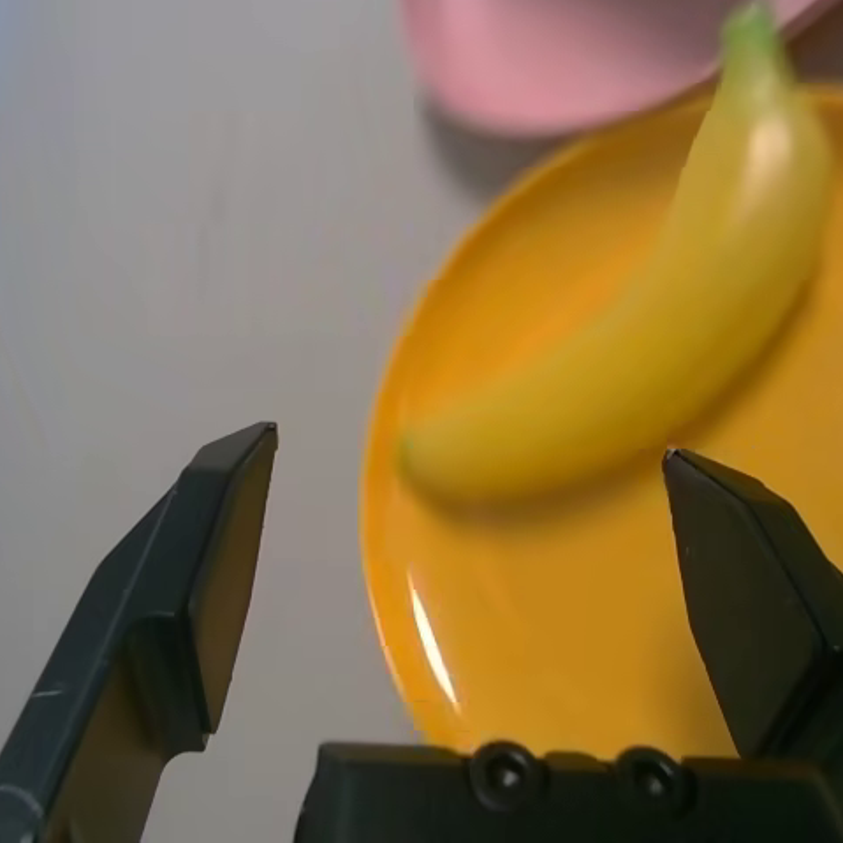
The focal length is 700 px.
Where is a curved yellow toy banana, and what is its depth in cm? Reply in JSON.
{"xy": [548, 437], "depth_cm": 18.6}
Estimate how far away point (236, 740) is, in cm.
28.7
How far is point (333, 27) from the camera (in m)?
0.31
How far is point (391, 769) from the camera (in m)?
0.06
